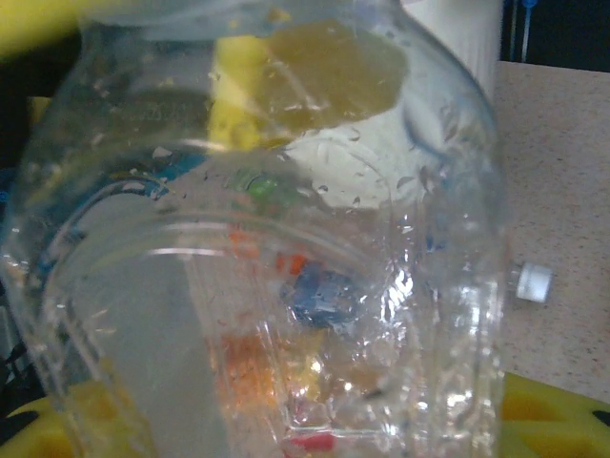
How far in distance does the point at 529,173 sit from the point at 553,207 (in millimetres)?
55

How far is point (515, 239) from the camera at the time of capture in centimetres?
37.6

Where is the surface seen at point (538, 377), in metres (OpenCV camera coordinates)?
(0.186, 0.116, 0.296)

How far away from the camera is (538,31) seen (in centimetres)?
50.1

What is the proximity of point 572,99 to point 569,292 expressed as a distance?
0.919ft

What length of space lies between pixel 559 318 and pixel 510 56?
42.1 centimetres

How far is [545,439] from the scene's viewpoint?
0.179ft

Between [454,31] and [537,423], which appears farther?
[454,31]

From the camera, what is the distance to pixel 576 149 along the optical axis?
41.9 centimetres

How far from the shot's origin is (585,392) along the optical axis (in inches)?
11.03

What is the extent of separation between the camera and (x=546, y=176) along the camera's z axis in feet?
1.341

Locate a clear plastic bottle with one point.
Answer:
(286, 239)

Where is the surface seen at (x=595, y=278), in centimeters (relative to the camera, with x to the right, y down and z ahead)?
(25.6, 4.0, 32.7)

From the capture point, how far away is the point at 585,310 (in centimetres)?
31.4

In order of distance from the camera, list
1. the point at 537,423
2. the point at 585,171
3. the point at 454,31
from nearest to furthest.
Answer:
the point at 537,423
the point at 454,31
the point at 585,171

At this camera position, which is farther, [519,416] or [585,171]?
[585,171]

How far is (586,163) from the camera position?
402 mm

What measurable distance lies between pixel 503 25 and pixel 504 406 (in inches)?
24.41
